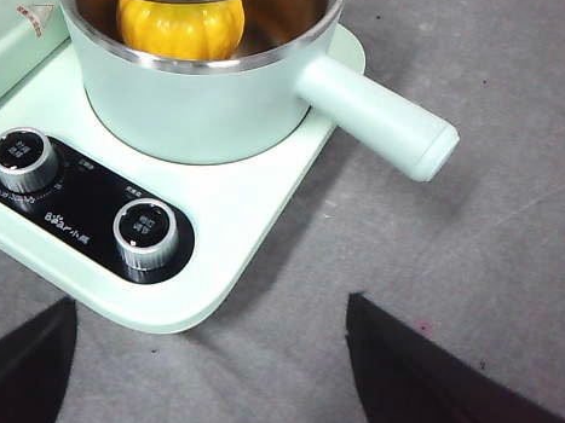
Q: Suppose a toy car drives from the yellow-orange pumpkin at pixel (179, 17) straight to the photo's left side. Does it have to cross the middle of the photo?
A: no
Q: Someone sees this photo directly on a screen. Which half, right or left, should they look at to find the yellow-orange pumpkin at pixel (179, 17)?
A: left
